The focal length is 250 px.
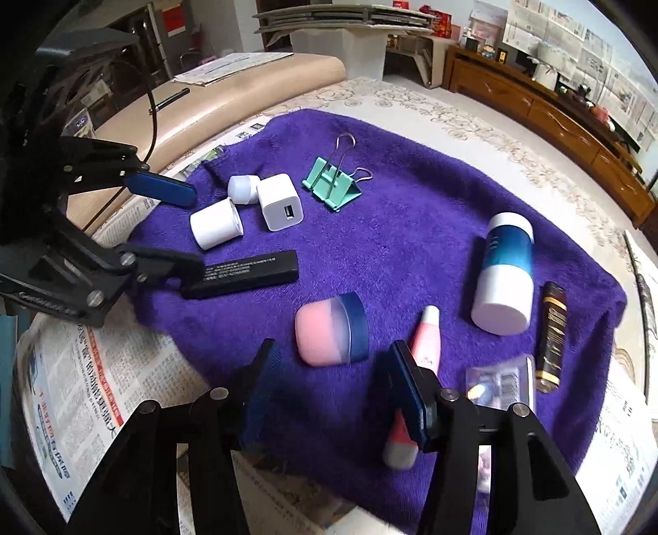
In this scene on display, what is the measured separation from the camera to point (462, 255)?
0.159 metres

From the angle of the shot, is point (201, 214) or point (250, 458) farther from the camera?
point (201, 214)

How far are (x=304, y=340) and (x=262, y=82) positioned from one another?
1.205ft

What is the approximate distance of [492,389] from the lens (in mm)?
97

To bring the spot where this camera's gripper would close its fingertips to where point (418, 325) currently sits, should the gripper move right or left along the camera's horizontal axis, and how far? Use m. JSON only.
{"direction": "right", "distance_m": 0.046}

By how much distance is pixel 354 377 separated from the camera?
12.7cm

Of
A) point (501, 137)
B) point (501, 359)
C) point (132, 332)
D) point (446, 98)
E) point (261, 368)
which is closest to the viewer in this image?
point (261, 368)

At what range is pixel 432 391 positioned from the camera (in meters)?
0.079

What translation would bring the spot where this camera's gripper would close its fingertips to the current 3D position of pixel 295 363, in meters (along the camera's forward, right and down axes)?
(0.003, -0.022, 0.008)

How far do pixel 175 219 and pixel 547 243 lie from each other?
283 mm

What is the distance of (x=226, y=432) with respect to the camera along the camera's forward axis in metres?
0.062

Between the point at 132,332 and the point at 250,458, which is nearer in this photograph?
the point at 250,458

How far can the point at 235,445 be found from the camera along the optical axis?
62 millimetres

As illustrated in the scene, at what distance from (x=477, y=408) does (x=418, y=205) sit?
153mm

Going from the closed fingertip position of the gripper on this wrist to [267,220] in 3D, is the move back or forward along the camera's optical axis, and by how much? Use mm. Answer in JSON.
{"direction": "forward", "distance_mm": 33}

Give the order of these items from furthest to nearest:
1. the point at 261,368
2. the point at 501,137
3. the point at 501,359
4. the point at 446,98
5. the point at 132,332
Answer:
the point at 446,98, the point at 501,137, the point at 132,332, the point at 501,359, the point at 261,368

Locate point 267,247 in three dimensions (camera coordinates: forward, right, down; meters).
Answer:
(0.169, -0.046, -0.023)

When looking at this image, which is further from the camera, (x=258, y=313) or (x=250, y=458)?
(x=258, y=313)

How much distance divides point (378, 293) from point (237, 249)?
4.01 inches

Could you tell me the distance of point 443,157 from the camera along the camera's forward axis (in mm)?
167

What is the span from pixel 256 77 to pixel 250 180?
0.865 feet

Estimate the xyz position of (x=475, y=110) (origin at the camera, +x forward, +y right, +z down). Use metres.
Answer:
(1.182, 0.926, -1.116)

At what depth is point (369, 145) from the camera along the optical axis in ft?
0.636

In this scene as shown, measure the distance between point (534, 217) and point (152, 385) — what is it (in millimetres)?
293

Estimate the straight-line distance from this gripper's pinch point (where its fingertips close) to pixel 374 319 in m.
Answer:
0.029

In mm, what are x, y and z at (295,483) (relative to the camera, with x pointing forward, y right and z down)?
(102, -20, 108)

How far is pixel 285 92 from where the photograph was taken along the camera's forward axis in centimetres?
30.2
